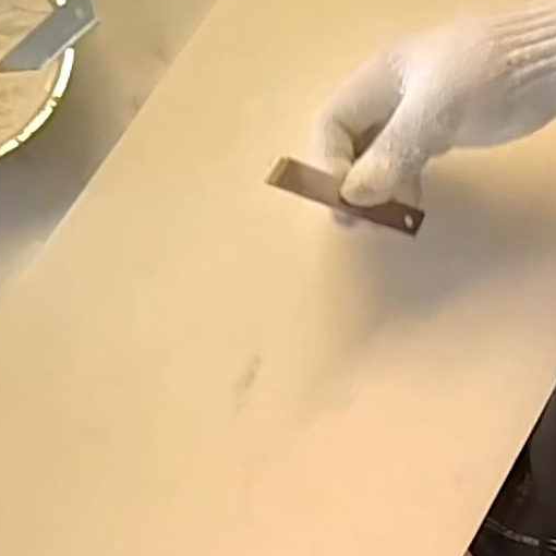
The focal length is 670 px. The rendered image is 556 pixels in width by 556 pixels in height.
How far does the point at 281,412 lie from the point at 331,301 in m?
0.072

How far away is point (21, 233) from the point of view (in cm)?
41.9

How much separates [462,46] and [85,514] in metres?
0.308

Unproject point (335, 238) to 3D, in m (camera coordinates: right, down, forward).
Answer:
(0.034, -0.022, 0.397)

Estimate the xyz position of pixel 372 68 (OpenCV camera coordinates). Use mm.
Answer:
(47, -102, 339)

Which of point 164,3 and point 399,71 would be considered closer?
point 399,71

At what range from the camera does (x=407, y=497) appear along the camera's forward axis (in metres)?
0.376

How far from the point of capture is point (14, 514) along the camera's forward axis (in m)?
0.362

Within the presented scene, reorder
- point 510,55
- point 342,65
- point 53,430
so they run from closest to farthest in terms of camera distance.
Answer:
point 510,55 → point 53,430 → point 342,65

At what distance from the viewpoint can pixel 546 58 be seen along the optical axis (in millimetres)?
317

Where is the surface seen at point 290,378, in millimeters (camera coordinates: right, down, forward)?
(8, 60, 394)

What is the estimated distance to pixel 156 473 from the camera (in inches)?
14.86

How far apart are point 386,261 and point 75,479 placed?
21.6 cm

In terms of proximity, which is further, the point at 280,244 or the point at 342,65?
the point at 342,65

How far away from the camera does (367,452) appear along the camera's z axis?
38.5 cm

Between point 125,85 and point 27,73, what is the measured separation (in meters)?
0.059

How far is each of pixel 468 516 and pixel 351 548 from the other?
6.9 cm

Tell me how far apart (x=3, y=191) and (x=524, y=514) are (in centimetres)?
37.1

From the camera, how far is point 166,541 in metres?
0.367

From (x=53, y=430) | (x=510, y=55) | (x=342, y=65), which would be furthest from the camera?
(x=342, y=65)

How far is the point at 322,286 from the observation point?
1.303 ft

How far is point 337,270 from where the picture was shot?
0.397m

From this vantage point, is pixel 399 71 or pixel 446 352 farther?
pixel 446 352
